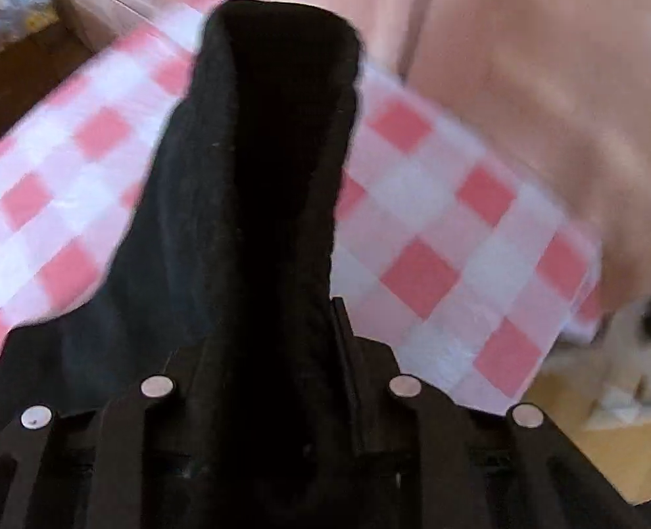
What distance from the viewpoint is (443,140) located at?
0.399m

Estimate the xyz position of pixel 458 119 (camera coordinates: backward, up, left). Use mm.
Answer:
(-399, 150, -145)

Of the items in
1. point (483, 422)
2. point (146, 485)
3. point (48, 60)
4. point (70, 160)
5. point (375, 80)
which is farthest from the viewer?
point (48, 60)

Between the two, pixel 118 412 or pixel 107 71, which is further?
pixel 107 71

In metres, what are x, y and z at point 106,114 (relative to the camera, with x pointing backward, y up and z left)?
(-0.379, 0.161, 0.240)

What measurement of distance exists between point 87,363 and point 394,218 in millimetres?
291

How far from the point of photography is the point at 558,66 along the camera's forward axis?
266 millimetres

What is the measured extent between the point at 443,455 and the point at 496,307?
316mm

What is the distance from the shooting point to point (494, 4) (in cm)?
26.5

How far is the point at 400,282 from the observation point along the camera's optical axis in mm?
349

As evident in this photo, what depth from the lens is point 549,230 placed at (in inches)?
14.90

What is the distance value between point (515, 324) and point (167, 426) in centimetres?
34.3

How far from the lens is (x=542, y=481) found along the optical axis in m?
0.056

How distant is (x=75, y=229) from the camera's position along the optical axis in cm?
33.5

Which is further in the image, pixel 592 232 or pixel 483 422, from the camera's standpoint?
pixel 592 232

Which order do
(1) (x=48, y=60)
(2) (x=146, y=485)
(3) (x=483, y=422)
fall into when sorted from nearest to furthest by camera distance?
(2) (x=146, y=485), (3) (x=483, y=422), (1) (x=48, y=60)

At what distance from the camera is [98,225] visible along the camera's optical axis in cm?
33.9

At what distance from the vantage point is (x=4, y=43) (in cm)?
83.5

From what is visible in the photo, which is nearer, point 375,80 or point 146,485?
point 146,485

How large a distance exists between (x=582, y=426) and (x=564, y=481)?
44.65 inches

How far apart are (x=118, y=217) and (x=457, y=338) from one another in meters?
0.325

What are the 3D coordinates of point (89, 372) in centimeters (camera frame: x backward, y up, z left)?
(-27.0, -9.0, 17.9)

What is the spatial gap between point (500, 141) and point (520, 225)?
3.48 inches
